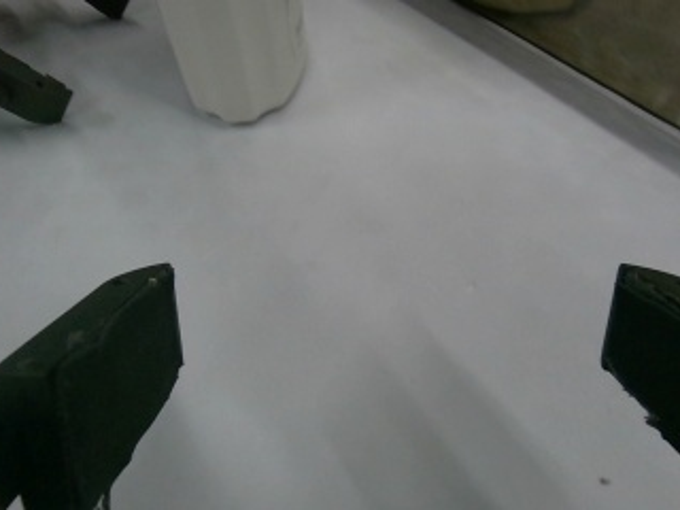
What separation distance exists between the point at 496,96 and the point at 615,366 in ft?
0.506

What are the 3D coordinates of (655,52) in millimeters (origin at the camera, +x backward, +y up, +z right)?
(-176, 79, 123)

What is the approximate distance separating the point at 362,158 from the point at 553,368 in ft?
0.345

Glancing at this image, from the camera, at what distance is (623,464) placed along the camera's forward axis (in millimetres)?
124

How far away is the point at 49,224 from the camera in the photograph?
0.177m

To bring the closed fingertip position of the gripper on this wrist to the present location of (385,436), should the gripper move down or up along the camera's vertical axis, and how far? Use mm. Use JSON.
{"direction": "down", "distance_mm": 45}

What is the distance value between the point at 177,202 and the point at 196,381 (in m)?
0.073

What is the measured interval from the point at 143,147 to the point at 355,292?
0.376ft

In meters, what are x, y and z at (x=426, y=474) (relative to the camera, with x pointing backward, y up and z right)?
(-0.125, -0.060, 0.023)

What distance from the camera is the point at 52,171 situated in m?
0.192

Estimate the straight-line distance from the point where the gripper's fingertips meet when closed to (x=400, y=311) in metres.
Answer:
0.042

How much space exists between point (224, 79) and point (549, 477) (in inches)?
6.95

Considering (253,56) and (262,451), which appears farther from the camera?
(253,56)

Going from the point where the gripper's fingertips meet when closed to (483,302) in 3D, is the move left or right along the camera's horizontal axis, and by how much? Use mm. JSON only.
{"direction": "right", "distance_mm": 36}

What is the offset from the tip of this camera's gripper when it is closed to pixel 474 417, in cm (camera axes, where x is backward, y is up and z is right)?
(-2.0, -4.1, 2.8)

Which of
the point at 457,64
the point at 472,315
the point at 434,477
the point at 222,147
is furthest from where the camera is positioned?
the point at 457,64

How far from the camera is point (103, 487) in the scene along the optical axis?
0.212ft

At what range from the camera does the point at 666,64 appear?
175 mm

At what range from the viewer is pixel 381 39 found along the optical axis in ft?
0.761

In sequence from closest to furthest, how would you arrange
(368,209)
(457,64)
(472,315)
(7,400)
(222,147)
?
(7,400), (472,315), (368,209), (222,147), (457,64)

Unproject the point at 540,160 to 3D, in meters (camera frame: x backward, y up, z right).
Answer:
(-0.184, 0.038, 0.081)

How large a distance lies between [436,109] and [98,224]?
0.146 m

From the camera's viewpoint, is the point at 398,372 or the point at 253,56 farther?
the point at 253,56

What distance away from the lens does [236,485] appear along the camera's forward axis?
0.412 feet

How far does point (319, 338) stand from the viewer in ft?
0.483

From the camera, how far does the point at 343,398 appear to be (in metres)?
0.137

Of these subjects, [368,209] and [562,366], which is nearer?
[562,366]
